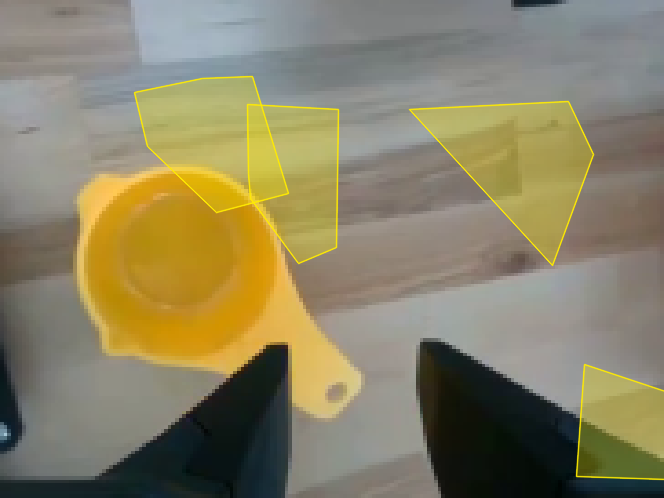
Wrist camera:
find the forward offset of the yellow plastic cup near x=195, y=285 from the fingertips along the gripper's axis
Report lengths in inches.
~6.1 in

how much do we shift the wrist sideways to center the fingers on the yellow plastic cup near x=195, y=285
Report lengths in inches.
left: 2.4 in

